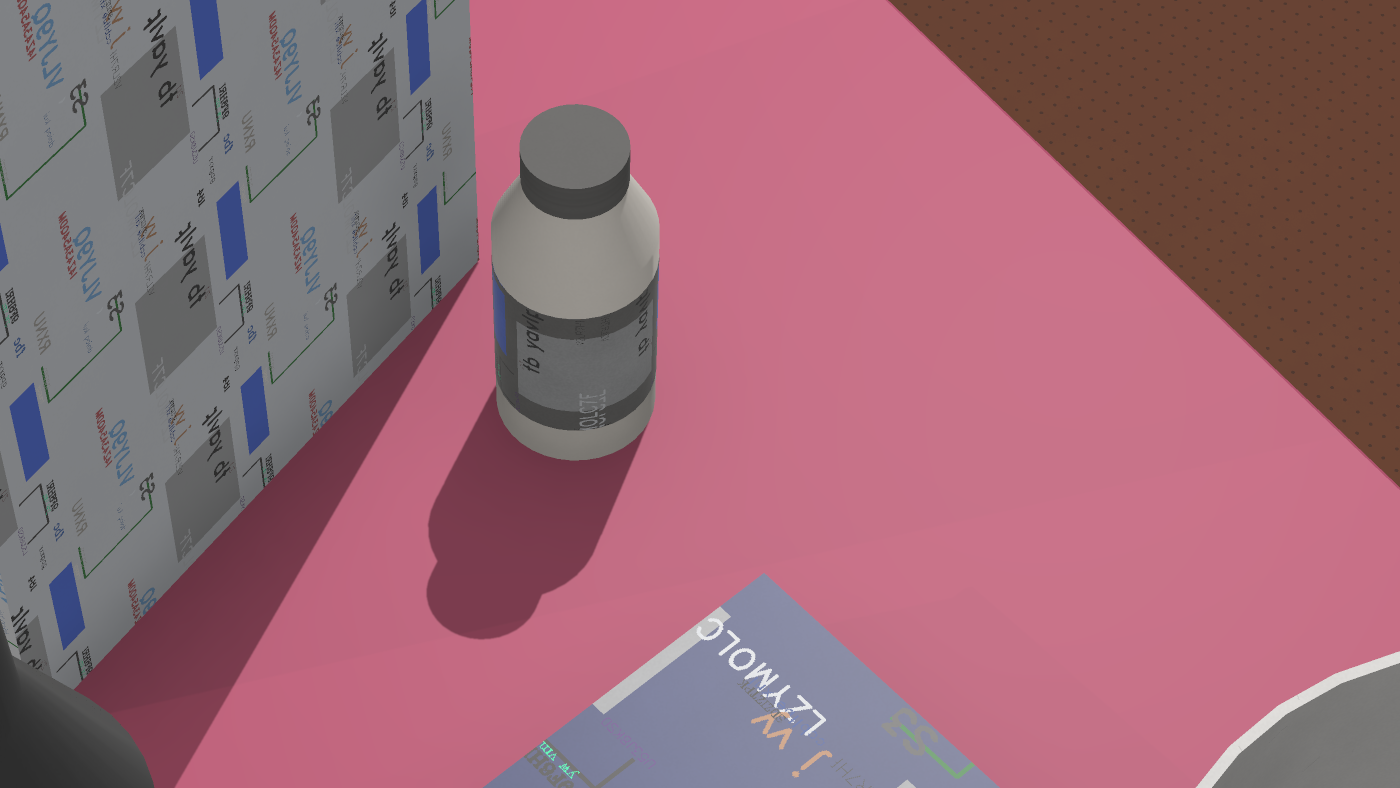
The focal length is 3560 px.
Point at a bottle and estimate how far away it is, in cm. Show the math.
Position in the image: (575, 289)
Opposite edges: (492, 282), (658, 282)
Apparent size = 658 − 492 = 166 px
Physical size ≈ 4.6 cm
Depth = focal length × physical size ÷ apparent size = 3560 × 4.6 ÷ 166 = 98.7 cm
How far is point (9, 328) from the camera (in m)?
0.860
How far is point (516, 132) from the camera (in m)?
1.112
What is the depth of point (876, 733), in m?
0.952
